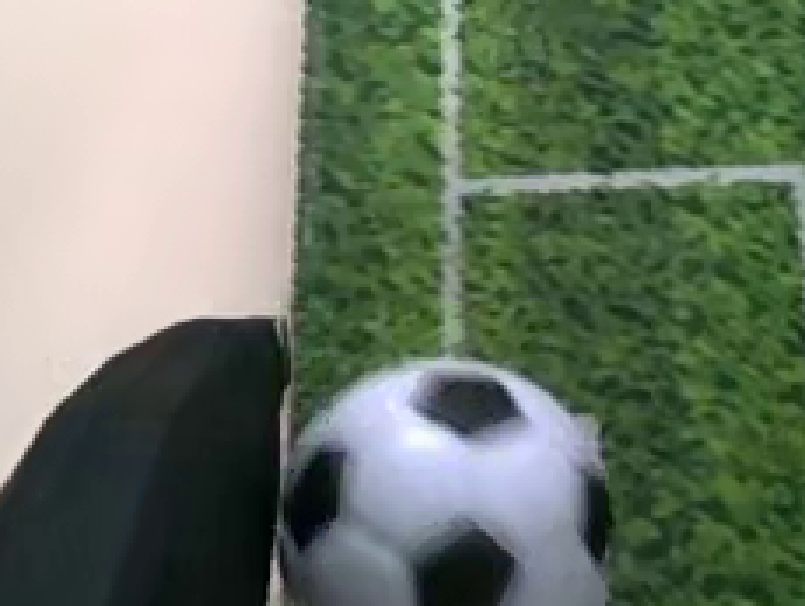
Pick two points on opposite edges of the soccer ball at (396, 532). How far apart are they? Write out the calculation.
Real size ≈ 2.2 cm
Edge pixels: (281, 532), (607, 532)
Size in the image = 607 - 281 = 326 px
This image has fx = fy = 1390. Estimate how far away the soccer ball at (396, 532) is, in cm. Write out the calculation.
Depth = focal length · real size / size in the image = 1390 · 2.2 / 326 = 9.4 cm
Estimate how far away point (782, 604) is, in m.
0.105
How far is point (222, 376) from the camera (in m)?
0.091
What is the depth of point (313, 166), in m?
0.125
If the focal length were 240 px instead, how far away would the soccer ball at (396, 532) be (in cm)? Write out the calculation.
Depth = focal length · real size / size in the image = 240 · 2.2 / 326 = 1.6 cm
